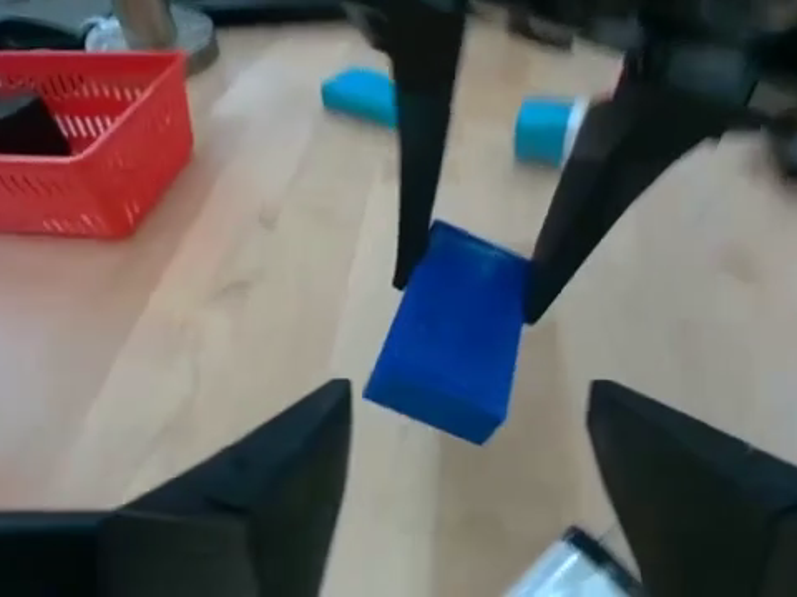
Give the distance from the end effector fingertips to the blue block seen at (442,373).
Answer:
2.3 cm
